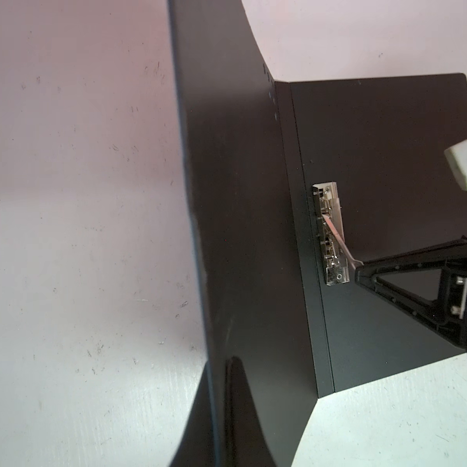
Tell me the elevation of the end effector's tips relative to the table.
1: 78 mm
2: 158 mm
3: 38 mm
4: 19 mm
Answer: 2
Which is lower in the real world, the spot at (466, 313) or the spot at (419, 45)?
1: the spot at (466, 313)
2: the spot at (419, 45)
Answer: 2
